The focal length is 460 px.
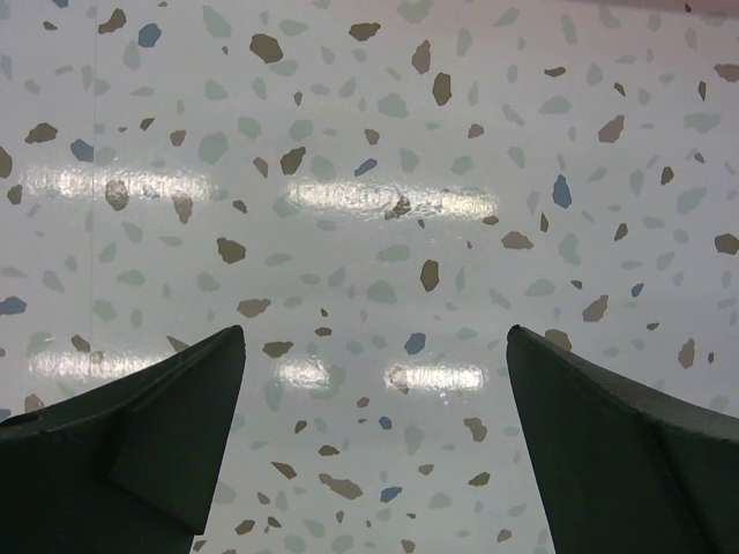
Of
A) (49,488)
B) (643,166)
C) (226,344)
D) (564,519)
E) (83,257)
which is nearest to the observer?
(49,488)

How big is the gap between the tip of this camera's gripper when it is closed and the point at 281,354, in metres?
0.159

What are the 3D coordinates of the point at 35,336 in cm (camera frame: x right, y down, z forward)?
(-21.6, 3.3, 28.2)

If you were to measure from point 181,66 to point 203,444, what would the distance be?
0.251m

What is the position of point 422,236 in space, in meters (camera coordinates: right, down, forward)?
(0.028, -0.031, 0.294)

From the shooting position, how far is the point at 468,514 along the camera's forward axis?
0.309 m

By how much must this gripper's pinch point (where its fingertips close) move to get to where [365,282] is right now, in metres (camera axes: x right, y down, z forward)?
(-0.007, -0.019, 0.144)

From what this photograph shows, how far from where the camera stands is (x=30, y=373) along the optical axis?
11.16 inches

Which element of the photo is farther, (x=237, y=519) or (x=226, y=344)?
(x=237, y=519)

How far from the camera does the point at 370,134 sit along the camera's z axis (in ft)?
0.943

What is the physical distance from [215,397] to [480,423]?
22.4 cm

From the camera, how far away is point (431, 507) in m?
0.307

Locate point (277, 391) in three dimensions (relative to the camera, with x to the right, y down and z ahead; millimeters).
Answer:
(-66, 70, 295)

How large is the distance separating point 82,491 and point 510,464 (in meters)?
0.291

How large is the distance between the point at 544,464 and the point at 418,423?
0.628ft

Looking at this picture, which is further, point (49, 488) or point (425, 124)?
point (425, 124)

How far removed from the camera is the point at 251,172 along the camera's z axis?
0.932 ft

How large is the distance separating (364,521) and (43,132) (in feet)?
1.053

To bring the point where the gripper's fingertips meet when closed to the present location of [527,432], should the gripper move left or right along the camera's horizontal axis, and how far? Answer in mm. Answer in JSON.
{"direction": "right", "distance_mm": 44}

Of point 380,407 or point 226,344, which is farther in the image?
point 380,407

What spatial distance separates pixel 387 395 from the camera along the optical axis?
0.300m

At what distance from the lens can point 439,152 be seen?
291mm

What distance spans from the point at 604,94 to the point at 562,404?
0.266 meters

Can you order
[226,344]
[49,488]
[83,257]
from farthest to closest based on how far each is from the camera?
1. [83,257]
2. [226,344]
3. [49,488]

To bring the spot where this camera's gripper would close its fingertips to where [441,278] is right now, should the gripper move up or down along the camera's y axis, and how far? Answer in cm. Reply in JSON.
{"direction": "up", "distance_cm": 2.1}

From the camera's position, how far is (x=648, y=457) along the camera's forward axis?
72 millimetres

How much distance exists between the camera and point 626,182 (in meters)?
0.301
